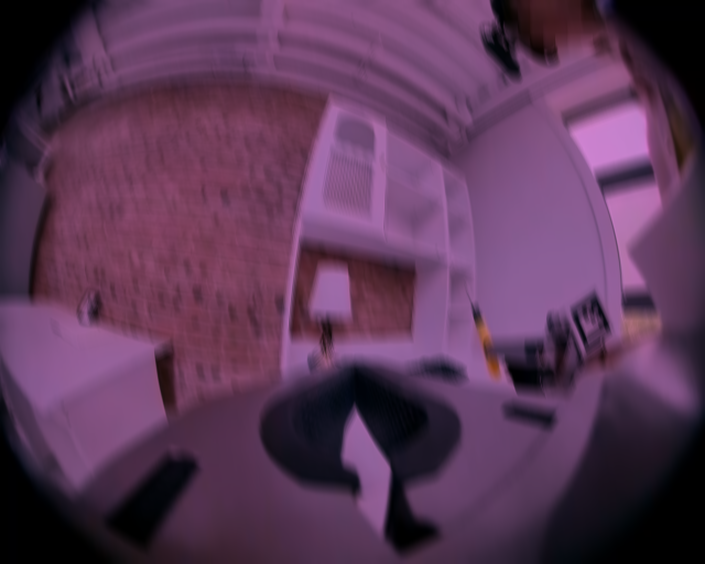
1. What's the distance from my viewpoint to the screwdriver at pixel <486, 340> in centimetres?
approximately 21.5 cm
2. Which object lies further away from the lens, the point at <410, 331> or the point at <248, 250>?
the point at <410, 331>
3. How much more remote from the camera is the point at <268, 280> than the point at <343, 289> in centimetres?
approximately 13.6 cm
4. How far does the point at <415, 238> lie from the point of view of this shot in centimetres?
approximately 95.2 cm
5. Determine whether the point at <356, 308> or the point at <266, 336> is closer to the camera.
the point at <266, 336>
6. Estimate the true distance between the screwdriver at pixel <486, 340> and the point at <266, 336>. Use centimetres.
approximately 78.5 cm
